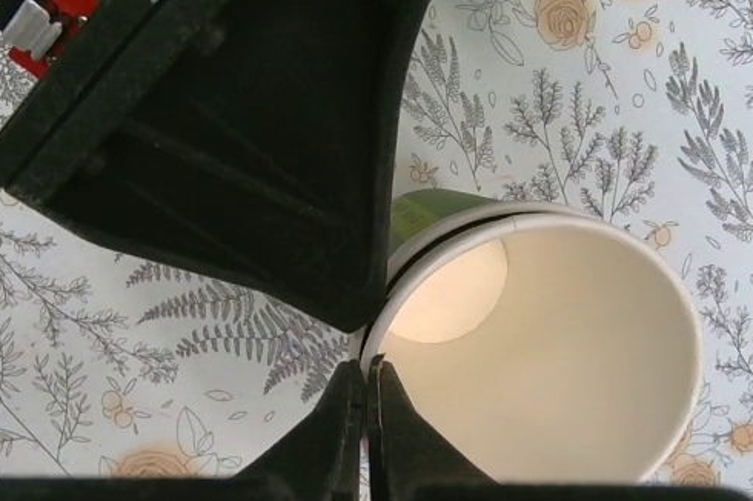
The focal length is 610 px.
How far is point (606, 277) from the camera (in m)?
0.164
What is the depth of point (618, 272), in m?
0.159
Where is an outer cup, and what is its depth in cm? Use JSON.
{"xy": [553, 368], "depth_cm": 19.2}
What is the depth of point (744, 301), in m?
0.322
